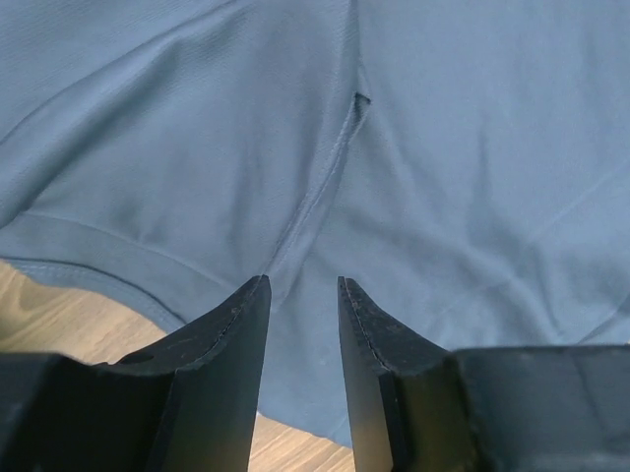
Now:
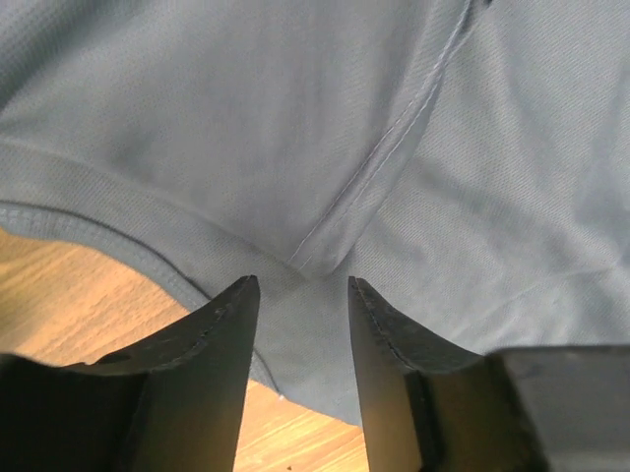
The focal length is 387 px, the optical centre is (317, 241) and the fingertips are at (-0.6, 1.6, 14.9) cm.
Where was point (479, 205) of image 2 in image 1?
[397, 239]
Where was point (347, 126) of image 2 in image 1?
[280, 188]
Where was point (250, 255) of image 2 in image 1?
[218, 290]
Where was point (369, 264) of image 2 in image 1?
[315, 291]
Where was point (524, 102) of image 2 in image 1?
[413, 162]
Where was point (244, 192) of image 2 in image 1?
[211, 241]
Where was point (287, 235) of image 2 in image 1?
[245, 272]
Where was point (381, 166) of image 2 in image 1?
[308, 216]
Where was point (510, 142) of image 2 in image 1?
[409, 190]
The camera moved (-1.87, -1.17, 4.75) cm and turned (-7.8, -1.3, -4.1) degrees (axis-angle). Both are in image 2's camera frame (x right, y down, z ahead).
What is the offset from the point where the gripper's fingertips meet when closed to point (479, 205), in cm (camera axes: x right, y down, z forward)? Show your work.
Same point in image 1: (397, 239)
Lens distortion: small
Without the rotation = (397, 239) rotated by (7.8, 1.3, 4.1) degrees = (409, 192)
Shift in x = 409 - 479 = -70 px
Pixels from centre = 409 - 317 = 92 px
Depth = (focal length · move right - pixels from centre · move ahead) / shift = (387 · (-1.87) - 92 · 4.75) / (-70) = (-723.69 - 437) / (-70) = -1160.69 / (-70) = 16.6 cm
Right of the camera = (x - centre x) · depth / focal length = (479 - 317) · 16.6 / 387 = 6.9 cm
Down from the camera = (y - centre y) · depth / focal length = (205 - 241) · 16.6 / 387 = -1.5 cm
From the fingertips = (right, down, depth) - fingertips = (6.9, -1.5, 16.6) - (-0.6, 1.6, 14.9) = (7.5, -3.1, 1.7) cm
Would the fingertips close on that exact spot? no
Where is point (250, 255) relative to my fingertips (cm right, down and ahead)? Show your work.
Same point in image 1: (218, 290)
Lens distortion: small
Without the rotation = (218, 290) rotated by (7.8, 1.3, 4.1) degrees = (227, 230)
Shift in y = 230 - 255 = -25 px
Pixels from centre = 230 - 241 = -11 px
Depth = (focal length · move down - pixels from centre · move ahead) / shift = (387 · (-1.17) - (-11) · 4.75) / (-25) = (-452.79 - (-52.25)) / (-25) = -400.54 / (-25) = 16.0 cm
Right of the camera = (x - centre x) · depth / focal length = (250 - 317) · 16.0 / 387 = -2.8 cm
Down from the camera = (y - centre y) · depth / focal length = (255 - 241) · 16.0 / 387 = 0.6 cm
From the fingertips = (right, down, depth) - fingertips = (-2.8, 0.6, 16.0) - (-0.6, 1.6, 14.9) = (-2.2, -1.0, 1.1) cm
Would the fingertips close on that exact spot? maybe
